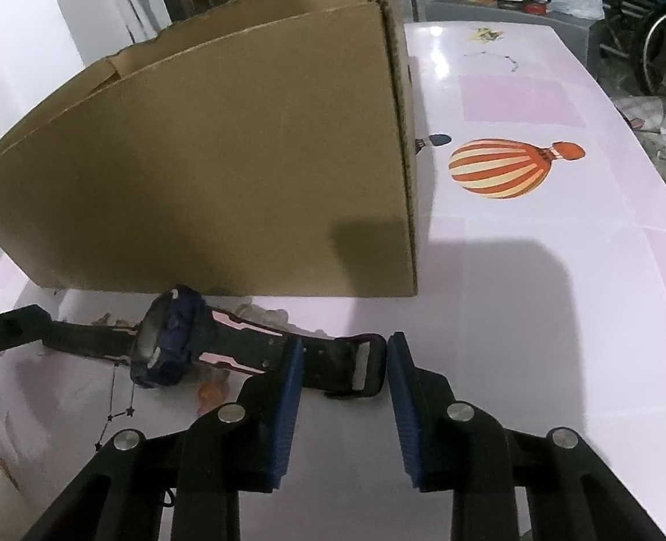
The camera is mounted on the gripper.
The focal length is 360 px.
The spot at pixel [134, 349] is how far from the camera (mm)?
132 mm

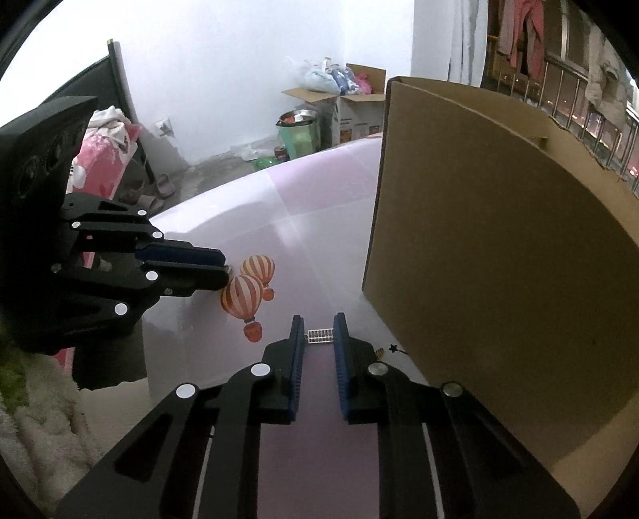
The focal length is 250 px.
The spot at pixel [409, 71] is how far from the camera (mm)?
802 mm

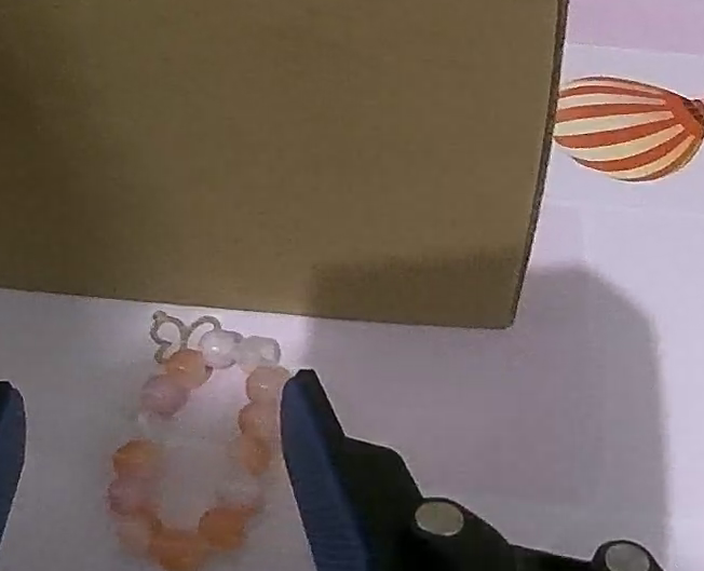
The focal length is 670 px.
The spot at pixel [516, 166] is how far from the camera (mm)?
129 mm

